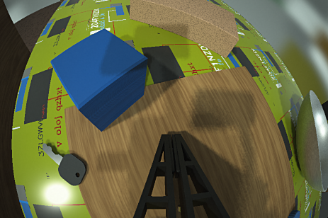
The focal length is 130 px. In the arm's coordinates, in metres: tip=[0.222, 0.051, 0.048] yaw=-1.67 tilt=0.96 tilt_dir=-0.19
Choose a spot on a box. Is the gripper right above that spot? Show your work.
Box: at (187, 17)
Where the gripper would land if it went straight down: (168, 139)
Gap right in the picture ≈ 0.027 m
Gap up in the picture ≈ 0.150 m
Picture right, in the arm's axes = (cos(yaw), sin(yaw)) = (cos(-1.67), sin(-1.67)) = (-0.099, -0.995)
Picture up, in the arm's axes = (-sin(yaw), cos(yaw)) = (0.995, -0.099)
Move = gap right × picture right + gap up × picture up = 0.027 × (-0.099, -0.995) + 0.150 × (0.995, -0.099) = (0.147, -0.042) m
Target = tip + move = (0.222, 0.051) + (0.147, -0.042) = (0.369, 0.009) m
Length of the move = √(0.147² + (-0.042)²) = 0.153 m
Lined up (within 0.02 m)? 0.153 ≥ 0.02, so no
